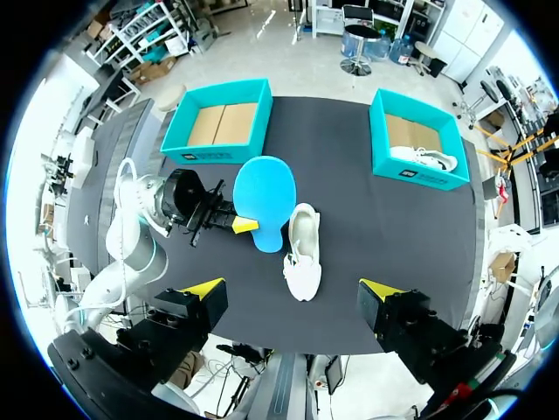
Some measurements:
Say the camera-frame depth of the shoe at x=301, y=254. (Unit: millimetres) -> ~493 mm
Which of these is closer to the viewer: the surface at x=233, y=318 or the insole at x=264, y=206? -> the insole at x=264, y=206
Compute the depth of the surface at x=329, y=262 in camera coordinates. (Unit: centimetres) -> ~56.3 cm
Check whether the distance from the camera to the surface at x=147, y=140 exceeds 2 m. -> nope
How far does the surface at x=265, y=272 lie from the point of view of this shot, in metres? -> ~0.573 m
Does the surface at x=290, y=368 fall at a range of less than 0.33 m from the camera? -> nope
